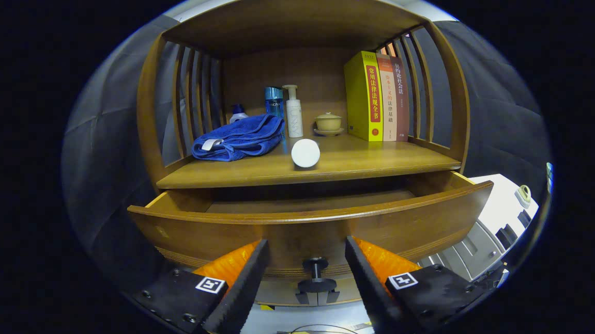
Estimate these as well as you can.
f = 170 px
1. Is the point at (444, 159) or the pulled-out curved wooden drawer at (311, 232) the nearer one?
[A] the pulled-out curved wooden drawer at (311, 232)
[B] the point at (444, 159)
A
2. How much distance lies between the point at (373, 109) and the pulled-out curved wooden drawer at (311, 232), point to point?
[A] 355 mm
[B] 191 mm
[C] 662 mm
A
3. Tell me if the point at (392, 113) is nearer to the camera than 210 mm.
[A] No
[B] Yes
A
4. In terms of depth, which comes first from the camera: the point at (373, 109) or the point at (322, 96)?
[A] the point at (322, 96)
[B] the point at (373, 109)
B
5. Work out how far the point at (358, 110) is from the camera's viewpoint.
[A] 1136 mm
[B] 417 mm
[C] 689 mm
[D] 253 mm
B
6. Tell me the distance from the camera to the point at (292, 194).
[A] 220 mm
[B] 735 mm
[C] 402 mm
C
7. How far is the point at (178, 154) from where the picture was taken?
[A] 323 mm
[B] 182 mm
A
